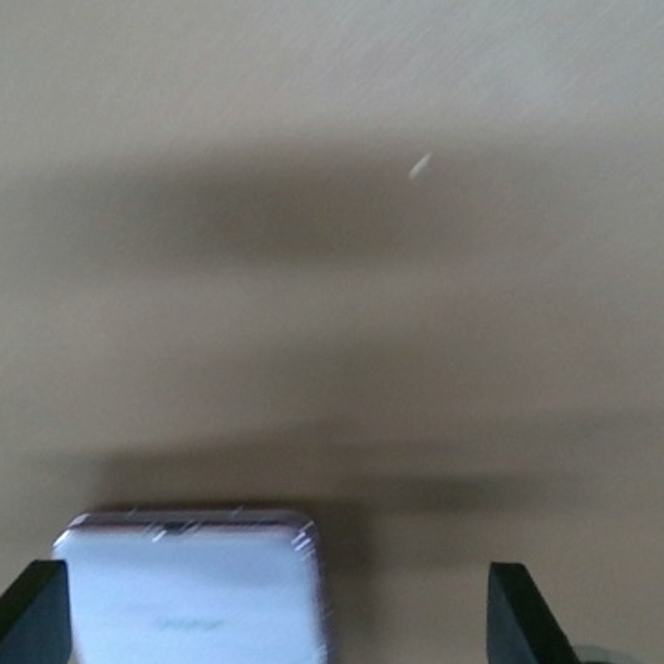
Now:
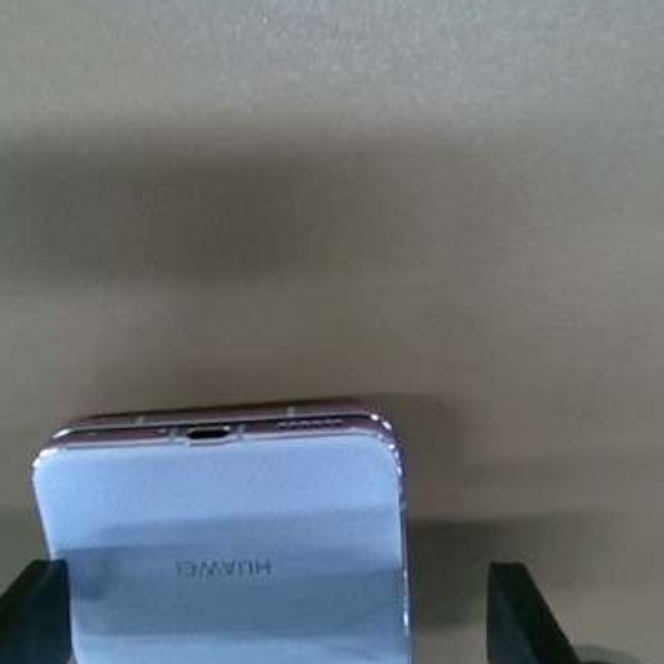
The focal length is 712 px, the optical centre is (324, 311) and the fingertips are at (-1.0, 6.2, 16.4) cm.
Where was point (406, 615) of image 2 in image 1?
out of view
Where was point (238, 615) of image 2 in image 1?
[200, 659]
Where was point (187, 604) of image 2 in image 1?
[164, 648]
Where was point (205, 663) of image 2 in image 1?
out of view
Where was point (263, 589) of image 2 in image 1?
[216, 641]
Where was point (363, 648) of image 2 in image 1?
out of view
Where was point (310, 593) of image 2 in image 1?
[249, 646]
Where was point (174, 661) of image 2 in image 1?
out of view
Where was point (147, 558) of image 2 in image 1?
[134, 614]
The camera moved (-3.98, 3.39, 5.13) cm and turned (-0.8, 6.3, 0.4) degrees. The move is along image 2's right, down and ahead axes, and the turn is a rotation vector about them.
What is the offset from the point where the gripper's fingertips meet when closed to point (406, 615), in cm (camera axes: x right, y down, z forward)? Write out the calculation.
In image 1: out of view, so can't triangulate
Depth ≈ 15.1 cm
Right of the camera = (x - centre x) × depth / focal length = (406 - 324) × 15.1 / 712 = 1.7 cm
Down from the camera = (y - centre y) × depth / focal length = (615 - 311) × 15.1 / 712 = 6.4 cm
Offset = (right, down, depth) - fingertips = (1.7, 6.4, 15.1) - (-1.0, 6.2, 16.4) = (2.7, 0.2, -1.3) cm
Would the fingertips close on that exact spot? maybe
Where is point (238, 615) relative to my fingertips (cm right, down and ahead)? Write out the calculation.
In image 1: (200, 659)
Lens distortion: small
Without the rotation = (200, 659) rotated by (0.8, -6.3, -0.4) degrees = (121, 657)
Shift in x = 121 - 238 = -117 px
Pixels from centre = 121 - 324 = -203 px
Depth = (focal length × move right - pixels from centre × move ahead) / shift = (712 × (-3.98) - (-203) × 5.13) / (-117) = (-2833.76 - (-1041.39)) / (-117) = -1792.37 / (-117) = 15.3 cm
Right of the camera = (x - centre x) × depth / focal length = (238 - 324) × 15.3 / 712 = -1.8 cm
Down from the camera = (y - centre y) × depth / focal length = (615 - 311) × 15.3 / 712 = 6.5 cm
Offset = (right, down, depth) - fingertips = (-1.8, 6.5, 15.3) - (-1.0, 6.2, 16.4) = (-0.8, 0.3, -1.1) cm
Would the fingertips close on that exact spot? yes
